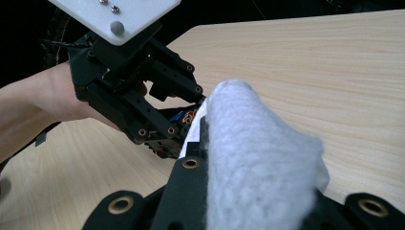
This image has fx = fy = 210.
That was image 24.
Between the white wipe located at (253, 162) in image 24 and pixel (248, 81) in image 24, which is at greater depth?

pixel (248, 81) in image 24

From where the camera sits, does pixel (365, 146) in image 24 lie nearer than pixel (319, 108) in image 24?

Yes

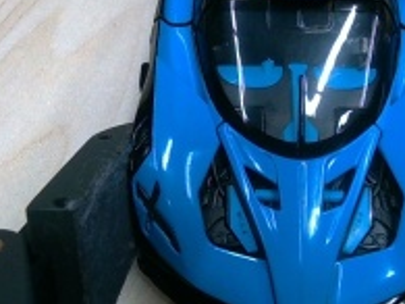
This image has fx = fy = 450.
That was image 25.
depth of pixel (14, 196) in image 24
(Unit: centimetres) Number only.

32.9

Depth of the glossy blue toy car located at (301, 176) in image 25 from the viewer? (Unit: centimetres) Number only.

7.7

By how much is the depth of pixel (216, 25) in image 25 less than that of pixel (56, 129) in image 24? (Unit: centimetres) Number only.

37.5

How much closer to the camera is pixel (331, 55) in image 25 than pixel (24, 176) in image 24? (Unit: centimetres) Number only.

27.8

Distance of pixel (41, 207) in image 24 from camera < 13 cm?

No

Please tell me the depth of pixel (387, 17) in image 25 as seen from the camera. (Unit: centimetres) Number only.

8.4

